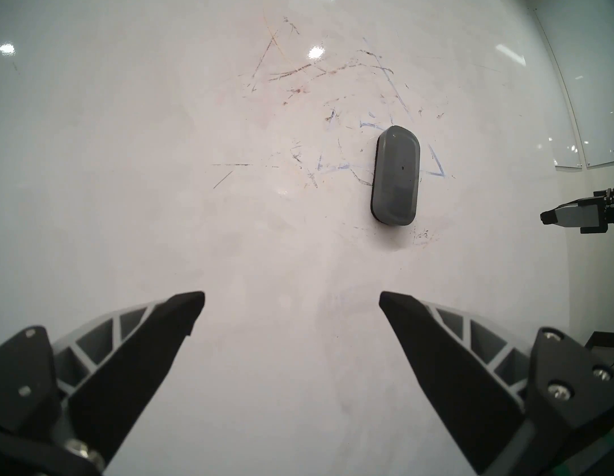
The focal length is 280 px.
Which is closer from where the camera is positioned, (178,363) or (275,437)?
(178,363)

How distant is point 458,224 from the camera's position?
15.94 inches

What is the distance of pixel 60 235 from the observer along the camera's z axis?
197 millimetres

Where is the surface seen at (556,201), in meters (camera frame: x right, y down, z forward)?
(0.595, -0.081, 0.580)

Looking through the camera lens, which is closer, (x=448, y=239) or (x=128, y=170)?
(x=128, y=170)

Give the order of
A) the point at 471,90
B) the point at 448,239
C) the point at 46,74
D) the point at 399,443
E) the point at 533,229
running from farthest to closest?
1. the point at 533,229
2. the point at 471,90
3. the point at 448,239
4. the point at 399,443
5. the point at 46,74

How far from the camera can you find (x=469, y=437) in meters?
0.07

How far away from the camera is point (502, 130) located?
484 millimetres

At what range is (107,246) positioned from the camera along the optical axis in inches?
8.43

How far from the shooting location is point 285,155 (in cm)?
29.1

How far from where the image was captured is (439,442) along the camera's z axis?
36.3 cm

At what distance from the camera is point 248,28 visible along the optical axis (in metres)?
0.28

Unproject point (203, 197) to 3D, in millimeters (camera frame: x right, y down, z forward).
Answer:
(-97, -38, 252)

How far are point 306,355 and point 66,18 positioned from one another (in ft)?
1.41

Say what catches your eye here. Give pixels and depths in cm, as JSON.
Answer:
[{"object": "eraser", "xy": [395, 176], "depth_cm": 32.3}]

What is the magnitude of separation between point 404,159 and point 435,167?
0.09 m

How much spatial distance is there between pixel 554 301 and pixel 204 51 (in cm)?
80.0

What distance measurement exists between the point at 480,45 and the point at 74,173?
2.340ft
